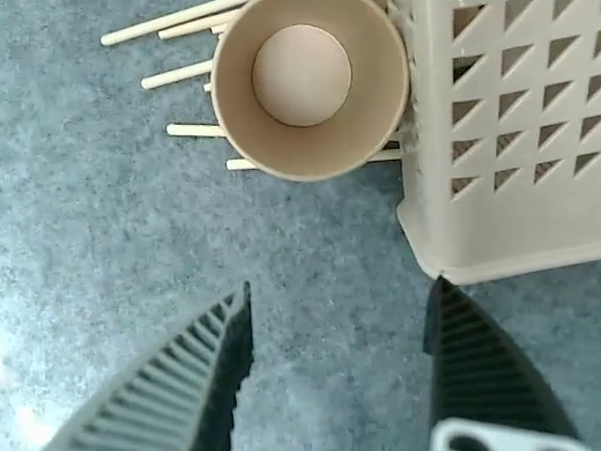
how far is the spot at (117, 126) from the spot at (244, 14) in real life Roughly 117 mm.
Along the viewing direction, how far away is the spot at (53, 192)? Roughly 284 mm.
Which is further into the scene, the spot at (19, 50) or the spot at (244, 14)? The spot at (19, 50).
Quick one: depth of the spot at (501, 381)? Roughly 89 mm.
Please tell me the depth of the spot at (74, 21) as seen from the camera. Roughly 289 mm.
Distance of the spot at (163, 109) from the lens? Roughly 284 mm.
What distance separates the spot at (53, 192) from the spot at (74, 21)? Roughly 96 mm.
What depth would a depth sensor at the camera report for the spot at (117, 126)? Roughly 285 mm.
